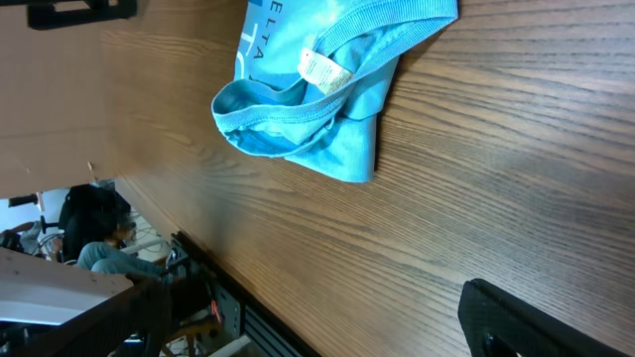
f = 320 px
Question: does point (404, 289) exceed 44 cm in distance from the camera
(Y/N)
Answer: N.

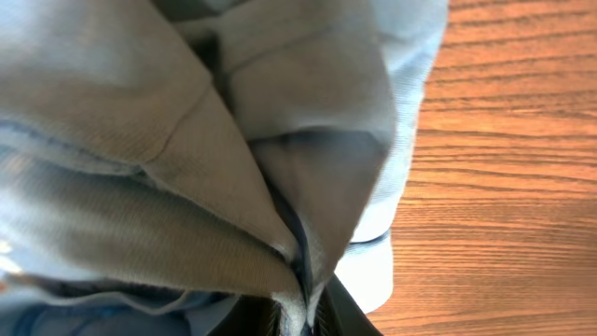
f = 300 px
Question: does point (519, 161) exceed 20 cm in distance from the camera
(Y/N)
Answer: N.

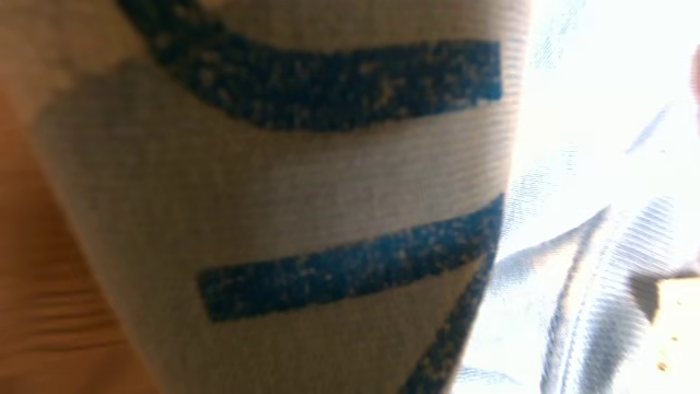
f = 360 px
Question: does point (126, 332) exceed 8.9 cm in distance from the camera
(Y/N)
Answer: Y.

